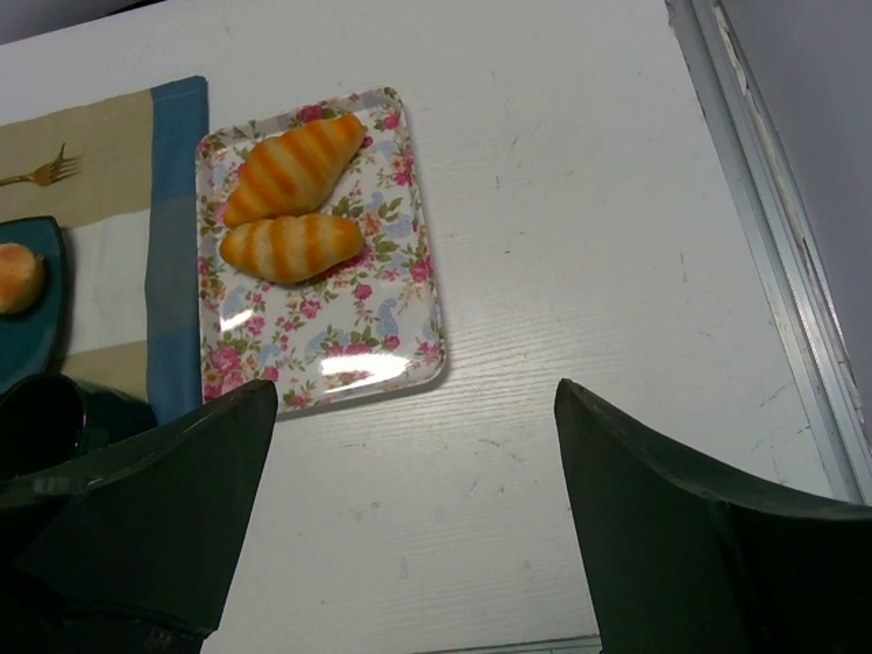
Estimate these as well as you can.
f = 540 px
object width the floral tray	21.5 cm.
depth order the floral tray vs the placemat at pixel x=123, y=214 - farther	The placemat.
